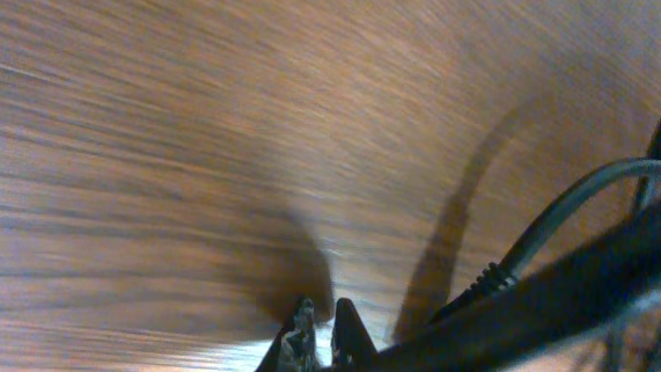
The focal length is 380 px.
Question: Give the depth of the spot at 636,34 relative to the camera.
Answer: I'd say 13.5cm.

Question: Given 17cm, is the spot at 43,354 nearer the camera than that?
Answer: Yes

Question: In three-dimensional space, how far apart are the spot at 151,181 and the spot at 43,354?
Answer: The distance is about 4.2cm.

Question: The spot at 263,212 is less than 5cm from camera, true?
Answer: No

Question: How far back from the lens is the spot at 151,181?
Answer: That's 8.1cm.

